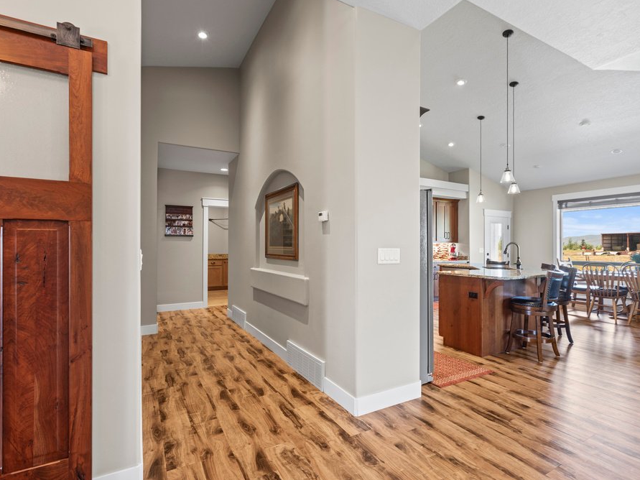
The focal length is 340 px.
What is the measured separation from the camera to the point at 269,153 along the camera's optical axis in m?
4.07

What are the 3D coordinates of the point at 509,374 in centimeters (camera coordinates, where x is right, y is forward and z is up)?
(176, 307, -125)

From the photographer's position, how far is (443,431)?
7.03 ft

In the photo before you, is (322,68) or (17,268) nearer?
(17,268)

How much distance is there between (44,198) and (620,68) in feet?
17.0

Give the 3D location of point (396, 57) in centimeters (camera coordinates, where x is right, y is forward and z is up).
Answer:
(59, 258, 140)

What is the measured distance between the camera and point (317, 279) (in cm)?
299

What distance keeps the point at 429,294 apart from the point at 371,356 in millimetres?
884

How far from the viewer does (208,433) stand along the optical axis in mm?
2238

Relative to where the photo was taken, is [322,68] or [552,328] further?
[552,328]

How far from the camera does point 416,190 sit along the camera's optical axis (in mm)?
2701

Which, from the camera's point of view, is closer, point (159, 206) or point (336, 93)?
point (336, 93)

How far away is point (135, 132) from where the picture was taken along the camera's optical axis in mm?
1762

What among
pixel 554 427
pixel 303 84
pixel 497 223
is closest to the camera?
pixel 554 427

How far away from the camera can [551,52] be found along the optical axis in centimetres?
390

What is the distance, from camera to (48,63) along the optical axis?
1.58 m

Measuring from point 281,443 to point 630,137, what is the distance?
21.6ft

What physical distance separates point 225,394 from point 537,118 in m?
5.69

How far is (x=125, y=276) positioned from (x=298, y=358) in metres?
1.94

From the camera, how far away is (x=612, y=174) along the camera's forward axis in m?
6.38

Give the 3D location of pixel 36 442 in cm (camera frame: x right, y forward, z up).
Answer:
(-122, 154, -87)

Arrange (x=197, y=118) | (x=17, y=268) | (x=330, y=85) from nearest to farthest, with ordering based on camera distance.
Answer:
(x=17, y=268) → (x=330, y=85) → (x=197, y=118)

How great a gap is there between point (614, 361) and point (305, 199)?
11.7ft
